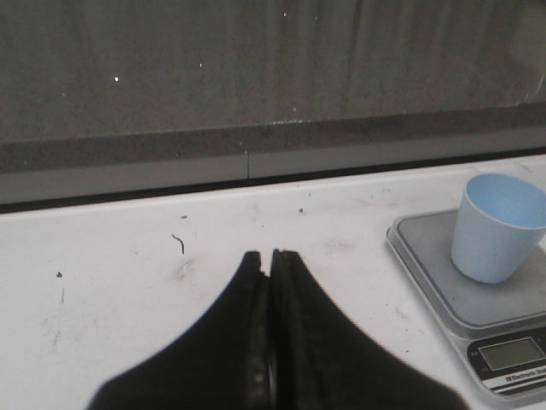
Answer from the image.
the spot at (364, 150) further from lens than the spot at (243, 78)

yes

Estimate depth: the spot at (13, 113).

About 47.3 centimetres.

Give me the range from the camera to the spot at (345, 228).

The camera is 51.0 centimetres from the spot at (345, 228).

